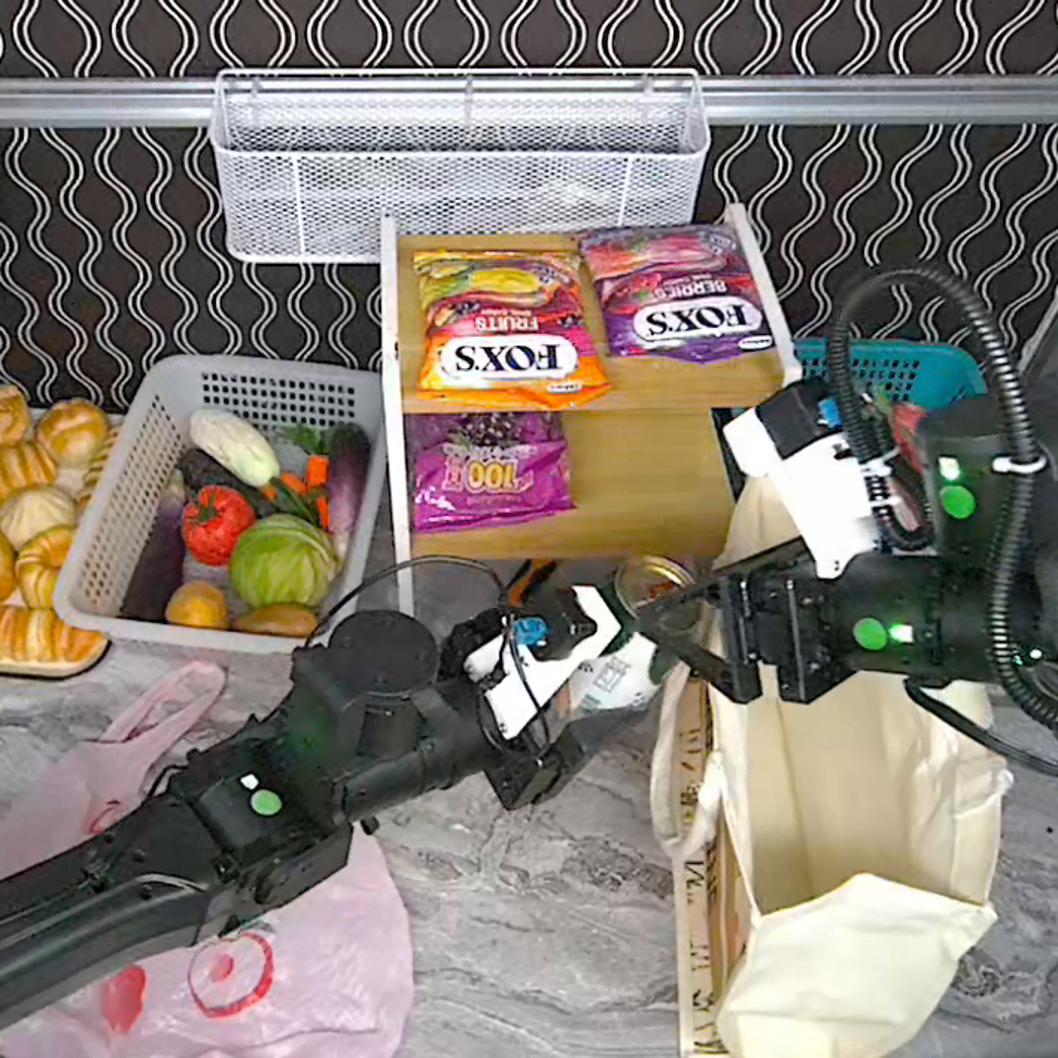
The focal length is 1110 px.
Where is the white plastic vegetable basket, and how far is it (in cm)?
(230, 504), 107.8 cm
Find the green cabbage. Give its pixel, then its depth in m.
(283, 561), 1.009 m
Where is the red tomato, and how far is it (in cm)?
(213, 517), 107.2 cm
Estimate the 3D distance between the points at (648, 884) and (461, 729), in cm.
37.8
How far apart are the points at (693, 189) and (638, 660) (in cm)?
45.8
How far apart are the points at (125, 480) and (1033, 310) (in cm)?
92.7
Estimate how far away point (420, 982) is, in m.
0.852
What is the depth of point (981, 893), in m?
0.610
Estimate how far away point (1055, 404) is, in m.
0.437
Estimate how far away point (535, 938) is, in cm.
88.3
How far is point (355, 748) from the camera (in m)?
0.564
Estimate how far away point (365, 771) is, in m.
0.568
